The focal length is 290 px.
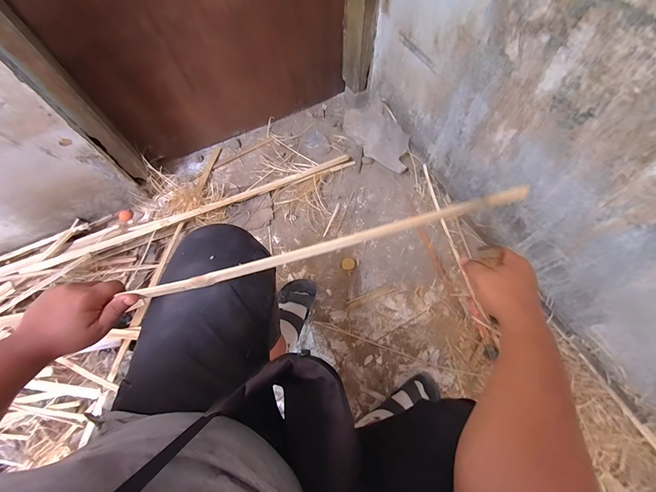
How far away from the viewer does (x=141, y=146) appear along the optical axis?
887 mm

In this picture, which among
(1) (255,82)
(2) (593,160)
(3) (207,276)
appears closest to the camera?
(3) (207,276)

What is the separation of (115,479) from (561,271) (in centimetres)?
91.2

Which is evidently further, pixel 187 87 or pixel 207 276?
pixel 187 87

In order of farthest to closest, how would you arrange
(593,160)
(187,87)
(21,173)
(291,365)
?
(187,87) → (21,173) → (593,160) → (291,365)

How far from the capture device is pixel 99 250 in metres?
0.857

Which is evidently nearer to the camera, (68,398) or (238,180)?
(68,398)

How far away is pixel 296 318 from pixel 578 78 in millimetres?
782

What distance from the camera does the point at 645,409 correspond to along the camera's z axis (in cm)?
66.4

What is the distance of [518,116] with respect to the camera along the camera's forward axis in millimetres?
644

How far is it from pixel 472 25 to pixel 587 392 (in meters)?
0.883

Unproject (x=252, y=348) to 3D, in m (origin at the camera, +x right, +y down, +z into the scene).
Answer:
(-0.117, 0.159, 0.444)

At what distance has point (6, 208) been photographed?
30.90 inches

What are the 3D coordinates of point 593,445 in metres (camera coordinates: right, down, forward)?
(0.589, 0.442, 0.634)

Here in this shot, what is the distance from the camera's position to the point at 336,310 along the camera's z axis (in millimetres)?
823

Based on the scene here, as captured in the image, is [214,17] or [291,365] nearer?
[291,365]

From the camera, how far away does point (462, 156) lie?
0.845 meters

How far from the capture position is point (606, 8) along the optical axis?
0.447m

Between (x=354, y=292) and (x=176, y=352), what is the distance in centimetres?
53.3

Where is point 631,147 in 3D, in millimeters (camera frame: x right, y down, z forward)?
(525, -171, 494)

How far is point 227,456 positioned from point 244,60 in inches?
40.63

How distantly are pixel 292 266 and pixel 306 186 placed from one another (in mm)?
285

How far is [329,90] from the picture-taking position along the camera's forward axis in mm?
1136
